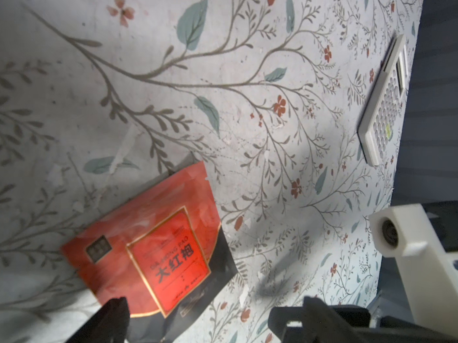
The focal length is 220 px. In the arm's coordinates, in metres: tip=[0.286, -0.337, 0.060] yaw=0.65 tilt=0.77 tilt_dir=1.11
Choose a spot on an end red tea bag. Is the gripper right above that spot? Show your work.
End red tea bag: pixel (152, 254)
Going straight down, the gripper lands at: (165, 269)
Offset right in the image ~ -0.008 m
Offset up in the image ~ 0.011 m
Image right, in the arm's axes = (cos(yaw), sin(yaw)) = (cos(0.65), sin(0.65)) = (0.796, 0.605)
Image up, in the arm's axes = (-sin(yaw), cos(yaw)) = (-0.605, 0.796)
Move = offset right * image right + offset up * image up = -0.008 * (0.796, 0.605) + 0.011 * (-0.605, 0.796) = (-0.013, 0.004) m
New position = tip + move = (0.286, -0.337) + (-0.013, 0.004) = (0.273, -0.333) m
Length of the move = sqrt((-0.013)**2 + 0.004**2) = 0.014 m
Lined up (within 0.02 m)? 0.014 < 0.02, so yes
